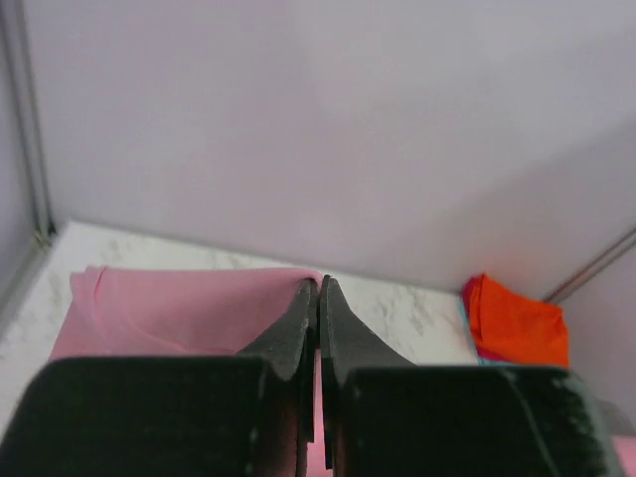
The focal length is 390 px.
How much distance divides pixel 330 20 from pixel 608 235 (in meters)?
0.800

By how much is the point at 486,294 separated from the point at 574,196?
0.292m

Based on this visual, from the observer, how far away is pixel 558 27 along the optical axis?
22.32 inches

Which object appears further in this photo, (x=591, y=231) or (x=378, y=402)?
(x=591, y=231)

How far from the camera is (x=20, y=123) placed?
0.564 meters

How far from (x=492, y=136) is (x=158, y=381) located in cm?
75.0

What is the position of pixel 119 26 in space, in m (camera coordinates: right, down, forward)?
(-0.272, -0.286, 0.515)

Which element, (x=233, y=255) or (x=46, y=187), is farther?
(x=233, y=255)

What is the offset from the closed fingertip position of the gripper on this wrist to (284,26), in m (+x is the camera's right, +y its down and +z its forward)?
(-0.052, -0.314, 0.384)

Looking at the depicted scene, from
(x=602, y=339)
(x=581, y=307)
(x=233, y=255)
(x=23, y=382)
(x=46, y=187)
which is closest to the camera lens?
(x=23, y=382)

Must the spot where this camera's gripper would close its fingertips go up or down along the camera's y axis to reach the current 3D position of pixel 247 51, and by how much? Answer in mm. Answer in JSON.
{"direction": "up", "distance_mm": 288}

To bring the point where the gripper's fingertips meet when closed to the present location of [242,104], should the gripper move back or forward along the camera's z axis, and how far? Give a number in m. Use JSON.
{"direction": "forward", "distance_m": 0.456}

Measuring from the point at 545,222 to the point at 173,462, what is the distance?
95.8cm

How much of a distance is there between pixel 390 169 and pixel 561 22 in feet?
1.089

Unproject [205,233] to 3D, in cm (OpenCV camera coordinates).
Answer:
(-23.7, -1.5, 78.0)

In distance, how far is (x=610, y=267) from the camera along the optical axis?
92.8 cm

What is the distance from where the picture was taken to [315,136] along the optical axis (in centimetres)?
65.6

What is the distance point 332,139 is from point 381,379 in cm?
65.5

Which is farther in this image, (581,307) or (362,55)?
(581,307)

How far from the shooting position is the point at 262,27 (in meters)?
0.532

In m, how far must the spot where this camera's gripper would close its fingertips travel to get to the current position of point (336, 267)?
0.739

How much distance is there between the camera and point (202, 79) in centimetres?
57.3

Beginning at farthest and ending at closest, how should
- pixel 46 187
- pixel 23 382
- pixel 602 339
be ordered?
pixel 602 339 > pixel 46 187 > pixel 23 382

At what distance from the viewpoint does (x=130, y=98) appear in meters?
0.583

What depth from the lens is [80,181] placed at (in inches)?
26.56

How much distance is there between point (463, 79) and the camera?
608 mm

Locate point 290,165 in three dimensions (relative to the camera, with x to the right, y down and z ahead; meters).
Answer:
(-0.058, -0.132, 0.690)
